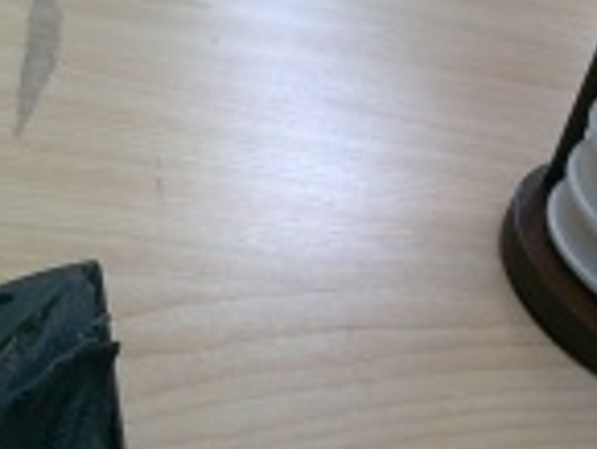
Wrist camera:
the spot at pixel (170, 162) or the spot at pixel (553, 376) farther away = spot at pixel (170, 162)
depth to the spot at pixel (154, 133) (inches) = 11
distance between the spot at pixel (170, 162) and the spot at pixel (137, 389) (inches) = 3
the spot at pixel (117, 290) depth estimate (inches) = 8
